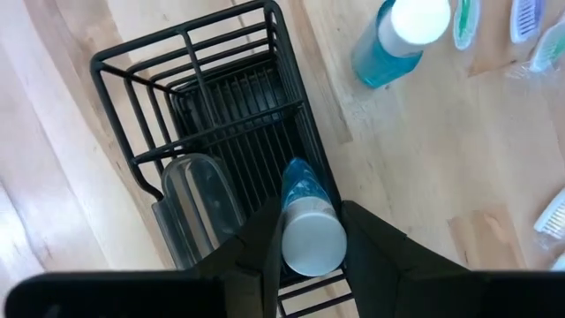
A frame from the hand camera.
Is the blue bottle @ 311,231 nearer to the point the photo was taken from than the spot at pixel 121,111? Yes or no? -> yes
